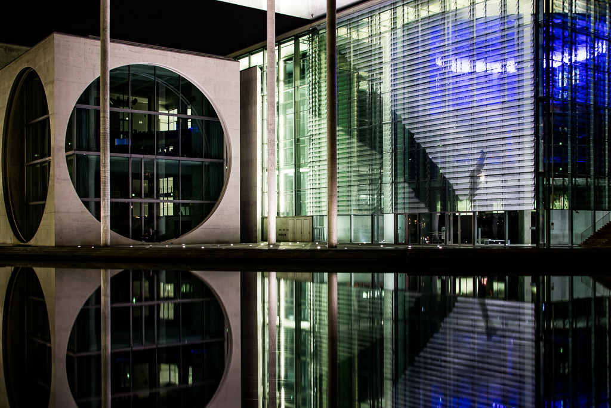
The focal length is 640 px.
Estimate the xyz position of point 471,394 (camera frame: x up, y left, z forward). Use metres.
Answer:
(-1.43, -1.24, 4.82)

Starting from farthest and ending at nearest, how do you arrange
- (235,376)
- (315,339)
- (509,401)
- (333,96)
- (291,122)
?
(291,122) > (333,96) > (315,339) > (235,376) > (509,401)

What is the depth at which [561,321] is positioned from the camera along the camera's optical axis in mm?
8523

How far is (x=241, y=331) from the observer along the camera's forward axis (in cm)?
779

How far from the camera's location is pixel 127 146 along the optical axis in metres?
29.7

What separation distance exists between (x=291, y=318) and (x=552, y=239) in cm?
1715

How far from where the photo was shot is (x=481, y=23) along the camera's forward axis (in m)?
25.1

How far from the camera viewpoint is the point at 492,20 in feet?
81.1

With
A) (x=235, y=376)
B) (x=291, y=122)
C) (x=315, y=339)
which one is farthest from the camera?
(x=291, y=122)

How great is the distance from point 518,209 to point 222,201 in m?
14.2

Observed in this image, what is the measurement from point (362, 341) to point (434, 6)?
22.4m

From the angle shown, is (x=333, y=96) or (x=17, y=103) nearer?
(x=333, y=96)

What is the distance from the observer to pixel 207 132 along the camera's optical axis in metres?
31.8

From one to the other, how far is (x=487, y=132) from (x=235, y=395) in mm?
21742

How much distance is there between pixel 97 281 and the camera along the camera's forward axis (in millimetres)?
15195

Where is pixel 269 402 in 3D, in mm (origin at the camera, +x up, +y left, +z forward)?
(-1472, 264, 4777)

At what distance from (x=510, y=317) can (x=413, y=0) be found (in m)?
21.3

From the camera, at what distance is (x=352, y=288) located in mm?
13422

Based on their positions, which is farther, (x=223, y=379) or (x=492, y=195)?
(x=492, y=195)

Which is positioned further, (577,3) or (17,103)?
(17,103)

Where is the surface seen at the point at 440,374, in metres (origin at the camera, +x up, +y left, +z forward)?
(-1.44, -1.14, 5.44)

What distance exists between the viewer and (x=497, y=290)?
42.3ft

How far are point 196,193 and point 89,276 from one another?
14.9 metres
